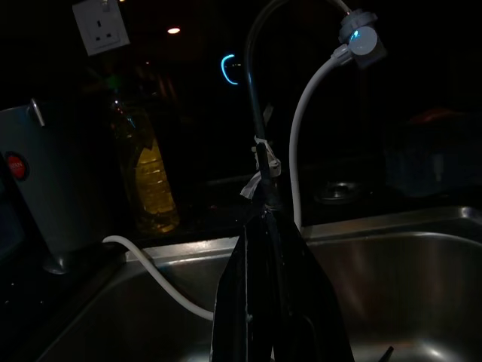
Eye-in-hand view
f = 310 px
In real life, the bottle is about 234mm long.
